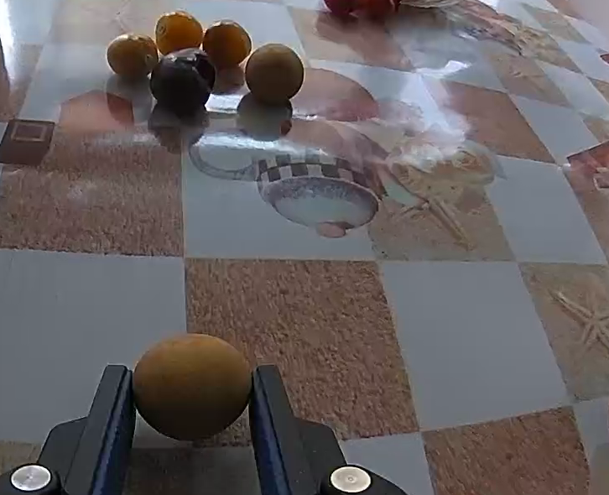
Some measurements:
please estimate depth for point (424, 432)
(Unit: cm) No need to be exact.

Roughly 14 cm from the viewpoint.

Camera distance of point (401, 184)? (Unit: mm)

Depth: 211 mm.

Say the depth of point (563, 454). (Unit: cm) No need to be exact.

Somewhere near 15 cm.

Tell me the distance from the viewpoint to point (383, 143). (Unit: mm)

225 mm, roughly.

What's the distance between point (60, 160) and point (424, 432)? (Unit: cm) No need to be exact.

approx 15 cm

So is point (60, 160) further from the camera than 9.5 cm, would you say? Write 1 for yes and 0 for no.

1

